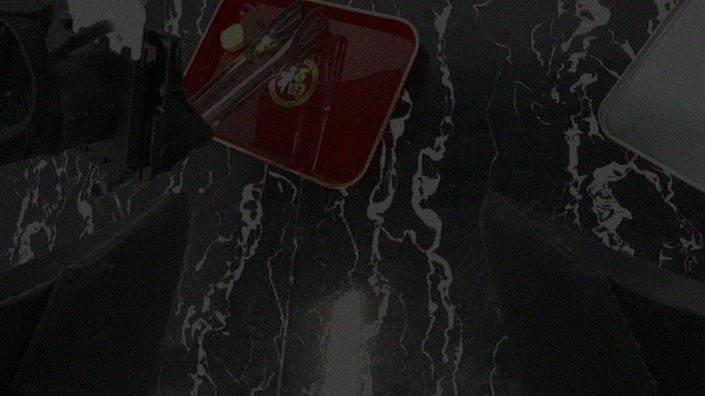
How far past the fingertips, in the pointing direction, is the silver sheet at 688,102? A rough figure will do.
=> Approximately 181 millimeters
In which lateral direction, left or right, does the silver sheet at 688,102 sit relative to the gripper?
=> Right
